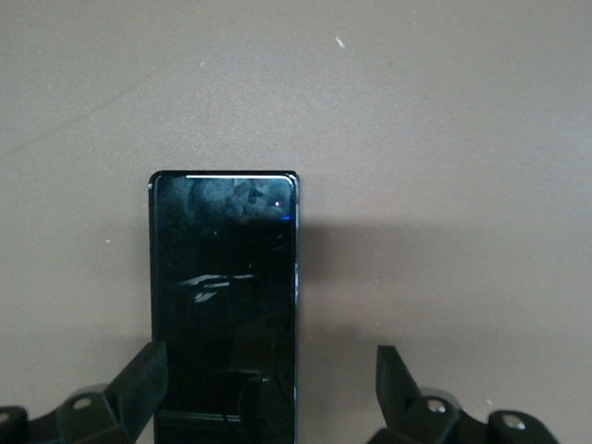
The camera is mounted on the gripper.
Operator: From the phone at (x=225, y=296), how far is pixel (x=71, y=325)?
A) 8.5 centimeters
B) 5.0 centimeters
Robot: A
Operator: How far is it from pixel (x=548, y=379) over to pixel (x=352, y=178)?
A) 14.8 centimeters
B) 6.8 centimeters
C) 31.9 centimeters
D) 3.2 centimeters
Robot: A
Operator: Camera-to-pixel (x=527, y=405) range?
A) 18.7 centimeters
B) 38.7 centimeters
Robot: A
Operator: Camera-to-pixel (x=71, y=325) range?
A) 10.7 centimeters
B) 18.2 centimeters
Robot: B
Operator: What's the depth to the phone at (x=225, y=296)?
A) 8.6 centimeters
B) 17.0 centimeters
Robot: B
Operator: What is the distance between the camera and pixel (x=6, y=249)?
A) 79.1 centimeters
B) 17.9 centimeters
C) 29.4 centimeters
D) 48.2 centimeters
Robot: B
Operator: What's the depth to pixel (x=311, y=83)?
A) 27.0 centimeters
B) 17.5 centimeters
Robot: B
